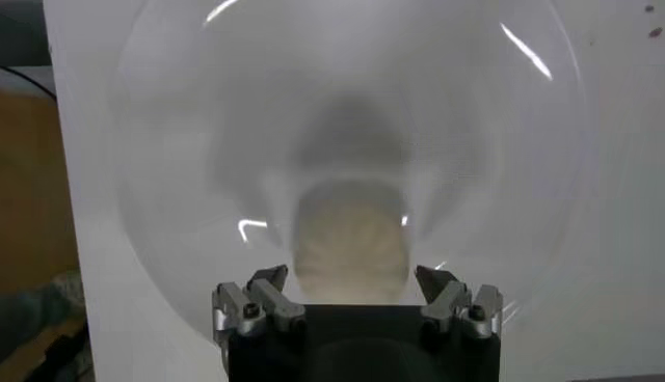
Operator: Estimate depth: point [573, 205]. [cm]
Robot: 26.9
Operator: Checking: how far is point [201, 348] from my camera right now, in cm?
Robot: 26.4
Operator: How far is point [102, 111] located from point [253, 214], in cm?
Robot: 12.9
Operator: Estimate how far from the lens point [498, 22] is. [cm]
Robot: 22.9
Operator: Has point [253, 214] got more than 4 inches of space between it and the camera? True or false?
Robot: True.
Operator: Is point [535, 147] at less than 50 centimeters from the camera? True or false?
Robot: True.
